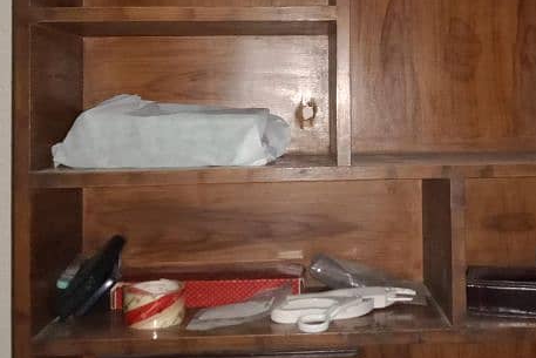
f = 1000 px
- If you stretched a string from the horizontal shelf board at (x=286, y=336) straight to the red and yellow box at (x=215, y=284), how long would it be in m?
- About 0.17 meters
- Along the viewing direction, how far away is the white scissors in m?
- About 1.39 meters
- Which one's nearer, pixel (x=392, y=258) or the white plastic bag at (x=170, y=135)?
- The white plastic bag at (x=170, y=135)
- Which of these is closer to the viewer: the horizontal shelf board at (x=286, y=336) or pixel (x=249, y=205)?
- The horizontal shelf board at (x=286, y=336)
